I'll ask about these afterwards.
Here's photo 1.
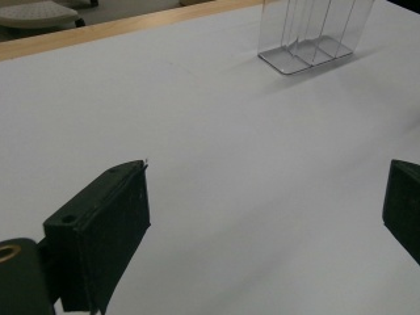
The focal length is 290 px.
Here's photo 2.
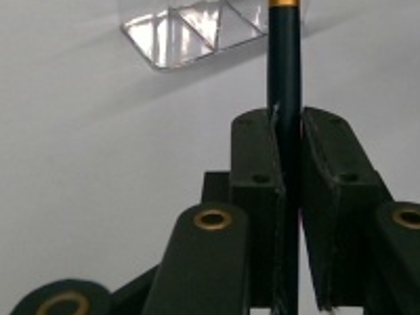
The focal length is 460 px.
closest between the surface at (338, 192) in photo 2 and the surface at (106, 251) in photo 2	the surface at (338, 192) in photo 2
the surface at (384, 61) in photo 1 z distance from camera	35.4 cm
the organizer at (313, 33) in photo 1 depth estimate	30.0 cm
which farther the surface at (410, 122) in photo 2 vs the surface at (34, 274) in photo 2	the surface at (410, 122) in photo 2
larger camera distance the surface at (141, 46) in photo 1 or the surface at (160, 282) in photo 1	the surface at (141, 46) in photo 1
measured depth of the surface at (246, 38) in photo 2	30.6 cm
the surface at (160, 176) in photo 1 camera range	23.1 cm
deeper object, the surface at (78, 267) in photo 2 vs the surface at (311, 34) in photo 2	the surface at (311, 34) in photo 2
